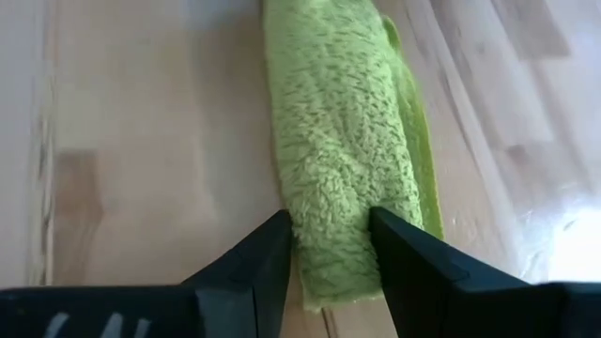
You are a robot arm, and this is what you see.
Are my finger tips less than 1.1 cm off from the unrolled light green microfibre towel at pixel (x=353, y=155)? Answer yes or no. No
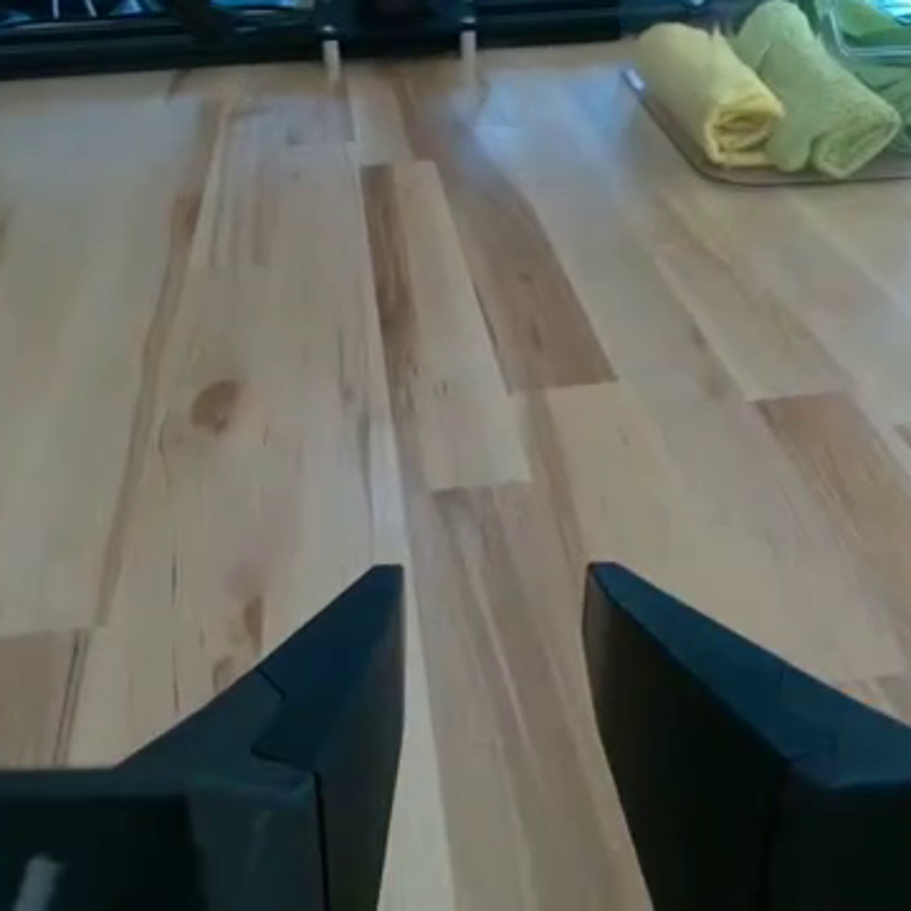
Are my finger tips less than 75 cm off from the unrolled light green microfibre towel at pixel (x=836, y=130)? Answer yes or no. Yes
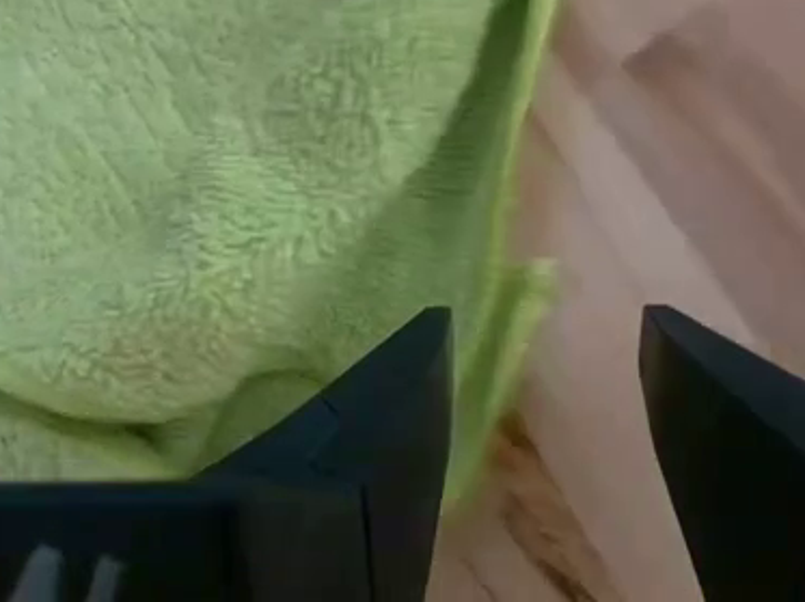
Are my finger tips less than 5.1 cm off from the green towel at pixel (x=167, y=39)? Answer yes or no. No
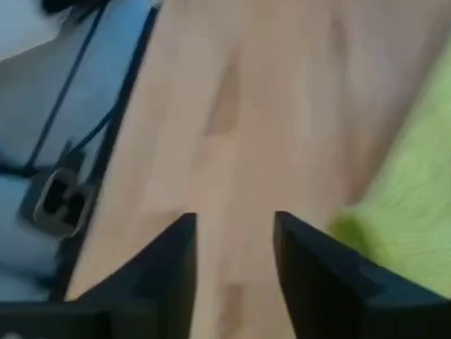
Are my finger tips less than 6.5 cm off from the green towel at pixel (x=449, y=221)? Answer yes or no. No
